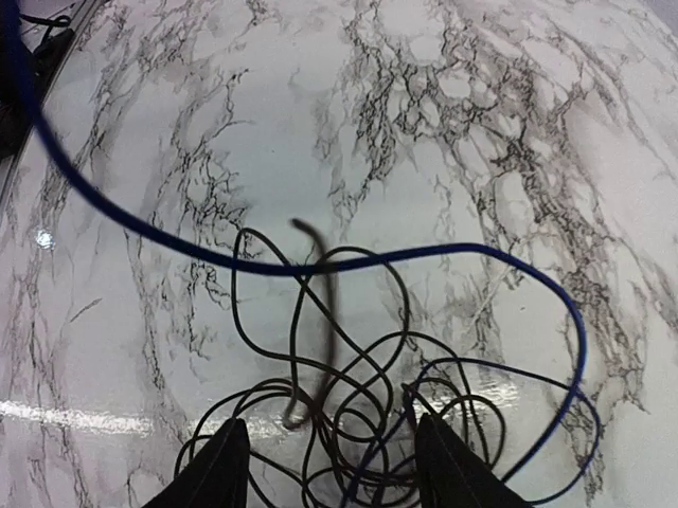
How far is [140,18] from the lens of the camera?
0.30 m

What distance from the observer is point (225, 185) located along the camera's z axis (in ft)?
0.66

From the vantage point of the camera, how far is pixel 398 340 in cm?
16.0

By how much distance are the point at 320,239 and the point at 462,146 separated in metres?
0.10

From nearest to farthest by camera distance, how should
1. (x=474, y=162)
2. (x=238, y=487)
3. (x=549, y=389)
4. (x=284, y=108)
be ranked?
(x=238, y=487)
(x=549, y=389)
(x=474, y=162)
(x=284, y=108)

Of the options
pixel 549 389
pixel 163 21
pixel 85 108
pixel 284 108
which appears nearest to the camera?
pixel 549 389

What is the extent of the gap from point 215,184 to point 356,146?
0.08 m

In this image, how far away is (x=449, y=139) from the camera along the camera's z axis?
19.8 centimetres

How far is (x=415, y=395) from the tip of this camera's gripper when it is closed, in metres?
0.07

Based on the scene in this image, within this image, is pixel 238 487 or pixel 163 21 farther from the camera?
pixel 163 21

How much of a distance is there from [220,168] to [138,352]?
0.374 feet

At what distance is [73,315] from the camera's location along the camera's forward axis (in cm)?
18.0

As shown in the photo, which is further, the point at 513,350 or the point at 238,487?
the point at 513,350

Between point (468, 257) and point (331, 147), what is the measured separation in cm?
9.7

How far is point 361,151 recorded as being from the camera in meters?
0.20

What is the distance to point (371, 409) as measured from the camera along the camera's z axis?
15.0 centimetres

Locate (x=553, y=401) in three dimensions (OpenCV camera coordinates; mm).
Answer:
(105, 71, 140)

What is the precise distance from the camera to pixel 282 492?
0.454 feet

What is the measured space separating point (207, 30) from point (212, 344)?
265 millimetres

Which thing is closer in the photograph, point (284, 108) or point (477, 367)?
point (477, 367)

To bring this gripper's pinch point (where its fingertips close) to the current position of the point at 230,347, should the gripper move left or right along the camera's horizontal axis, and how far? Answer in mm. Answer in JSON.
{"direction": "left", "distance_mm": 49}

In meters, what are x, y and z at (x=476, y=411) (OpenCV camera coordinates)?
(0.065, 0.072, 0.144)

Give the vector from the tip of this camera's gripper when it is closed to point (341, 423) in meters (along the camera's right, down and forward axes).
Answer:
(0.004, 0.024, 0.055)

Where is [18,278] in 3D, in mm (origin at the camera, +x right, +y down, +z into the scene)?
(-223, 20, 194)

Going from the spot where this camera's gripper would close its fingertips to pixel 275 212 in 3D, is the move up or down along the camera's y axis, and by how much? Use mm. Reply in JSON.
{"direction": "up", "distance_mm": 72}

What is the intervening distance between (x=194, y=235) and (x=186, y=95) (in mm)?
117

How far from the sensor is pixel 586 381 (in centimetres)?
14.1
